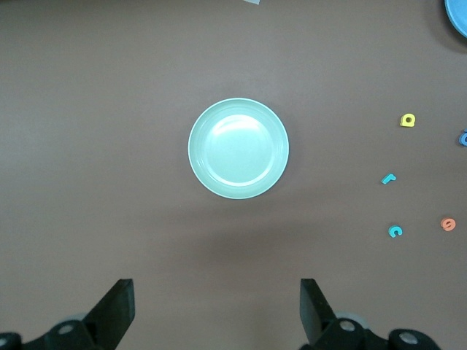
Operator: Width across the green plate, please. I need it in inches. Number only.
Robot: 7.7
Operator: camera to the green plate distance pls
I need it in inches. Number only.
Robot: 22.3
